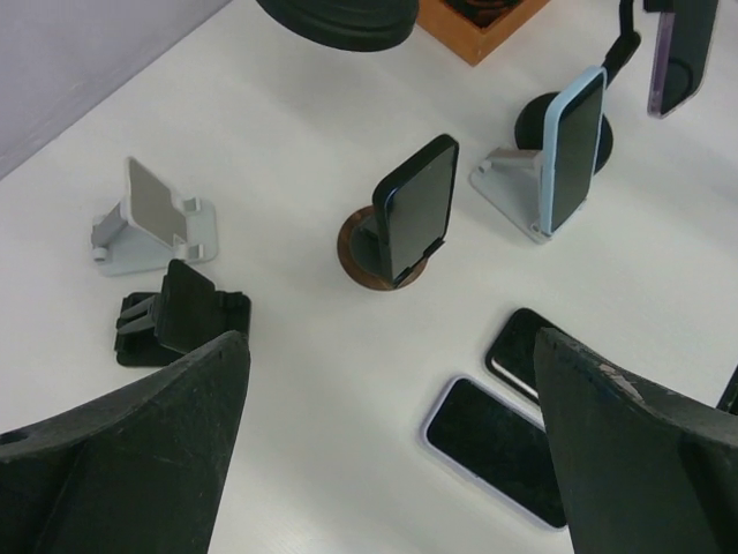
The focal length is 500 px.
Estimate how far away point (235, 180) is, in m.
0.52
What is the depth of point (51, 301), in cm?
46.3
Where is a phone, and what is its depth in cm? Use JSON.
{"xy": [488, 441], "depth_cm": 44.5}
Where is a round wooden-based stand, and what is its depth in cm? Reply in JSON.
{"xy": [359, 259], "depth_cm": 49.3}
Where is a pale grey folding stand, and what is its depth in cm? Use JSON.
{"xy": [156, 230], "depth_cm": 42.4}
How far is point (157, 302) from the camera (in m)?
0.38
